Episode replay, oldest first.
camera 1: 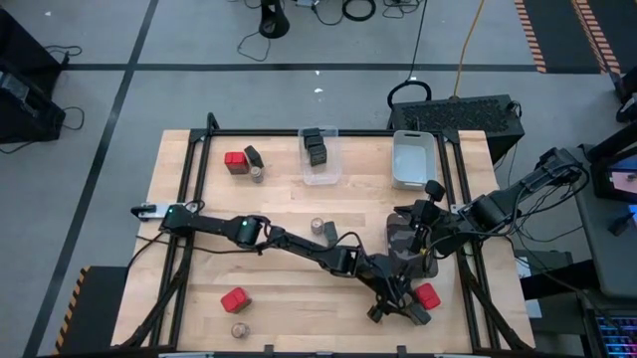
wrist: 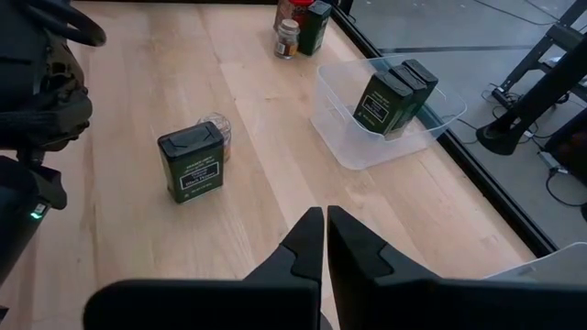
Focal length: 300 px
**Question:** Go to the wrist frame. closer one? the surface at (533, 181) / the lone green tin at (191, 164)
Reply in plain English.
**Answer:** The lone green tin at (191, 164) is closer to the camera.

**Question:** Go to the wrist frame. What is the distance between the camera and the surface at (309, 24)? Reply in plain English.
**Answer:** The depth is 0.530 meters.

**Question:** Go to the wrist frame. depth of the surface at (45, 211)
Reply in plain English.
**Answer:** That's 0.166 meters.

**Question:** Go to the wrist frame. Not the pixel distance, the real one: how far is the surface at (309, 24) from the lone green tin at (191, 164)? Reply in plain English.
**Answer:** Approximately 0.371 meters.

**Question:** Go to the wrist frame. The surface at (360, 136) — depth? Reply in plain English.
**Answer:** 0.367 meters.

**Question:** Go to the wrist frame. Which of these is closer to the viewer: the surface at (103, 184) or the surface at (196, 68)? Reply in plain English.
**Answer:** The surface at (103, 184) is closest.

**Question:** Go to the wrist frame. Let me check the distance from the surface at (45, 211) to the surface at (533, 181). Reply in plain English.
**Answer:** It comes to 2.355 meters.

